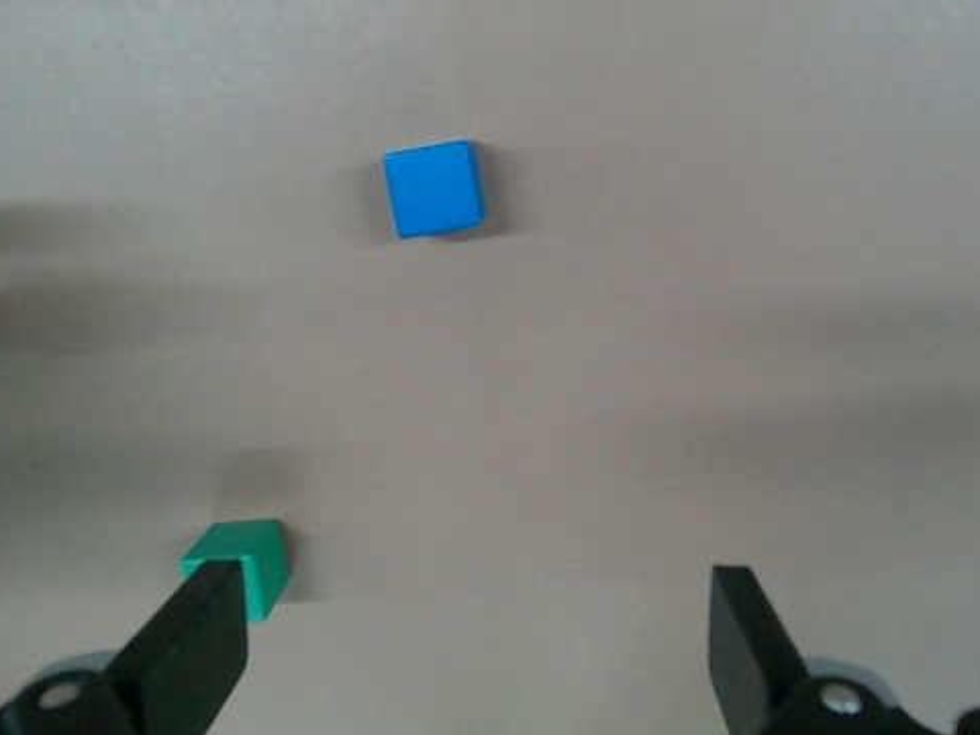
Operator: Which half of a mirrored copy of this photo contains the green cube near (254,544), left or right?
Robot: right
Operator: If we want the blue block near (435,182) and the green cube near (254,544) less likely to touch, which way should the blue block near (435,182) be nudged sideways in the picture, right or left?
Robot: right
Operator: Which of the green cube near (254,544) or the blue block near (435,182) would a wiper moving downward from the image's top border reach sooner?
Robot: the blue block
